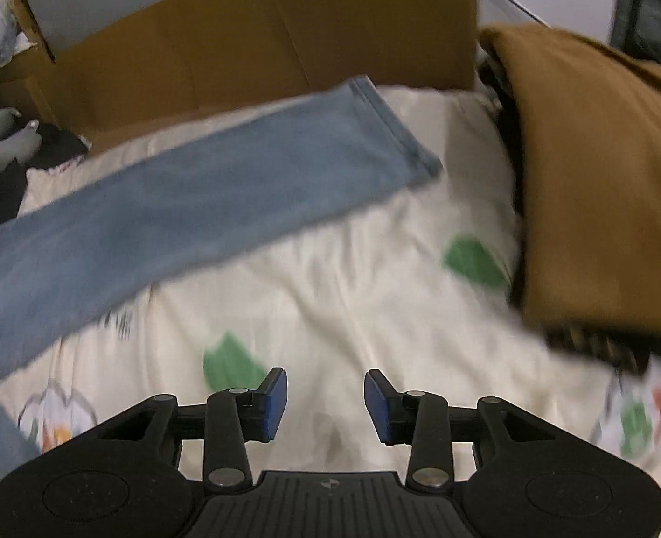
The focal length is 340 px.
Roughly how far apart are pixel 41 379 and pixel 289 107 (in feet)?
1.47

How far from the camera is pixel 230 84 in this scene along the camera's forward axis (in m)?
0.48

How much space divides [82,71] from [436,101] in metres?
0.66

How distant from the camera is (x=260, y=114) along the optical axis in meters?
0.44

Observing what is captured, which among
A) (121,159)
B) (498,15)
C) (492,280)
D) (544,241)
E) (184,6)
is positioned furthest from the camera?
(121,159)

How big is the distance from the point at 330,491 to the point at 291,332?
20.6cm

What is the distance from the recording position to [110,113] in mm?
572

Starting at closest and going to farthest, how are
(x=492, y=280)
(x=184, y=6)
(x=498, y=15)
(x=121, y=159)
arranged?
(x=492, y=280)
(x=498, y=15)
(x=184, y=6)
(x=121, y=159)

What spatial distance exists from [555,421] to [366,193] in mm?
244

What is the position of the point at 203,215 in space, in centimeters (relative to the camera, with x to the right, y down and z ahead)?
(-12.9, -5.6, 33.7)

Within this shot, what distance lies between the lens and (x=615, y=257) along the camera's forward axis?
0.17 metres

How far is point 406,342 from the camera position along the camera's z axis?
0.23 m

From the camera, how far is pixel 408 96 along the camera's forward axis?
38.2 cm

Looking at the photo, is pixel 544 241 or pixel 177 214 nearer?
pixel 544 241

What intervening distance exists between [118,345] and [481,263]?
32.3cm

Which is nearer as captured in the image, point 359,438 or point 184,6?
point 359,438

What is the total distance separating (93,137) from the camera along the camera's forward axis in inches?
23.81

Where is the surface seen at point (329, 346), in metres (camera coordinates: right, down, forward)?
(-0.001, 0.055, 0.243)

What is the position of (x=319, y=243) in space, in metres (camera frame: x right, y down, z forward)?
(-0.010, -0.022, 0.296)

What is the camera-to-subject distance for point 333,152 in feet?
1.16

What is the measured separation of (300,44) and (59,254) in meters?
0.42

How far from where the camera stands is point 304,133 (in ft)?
1.26
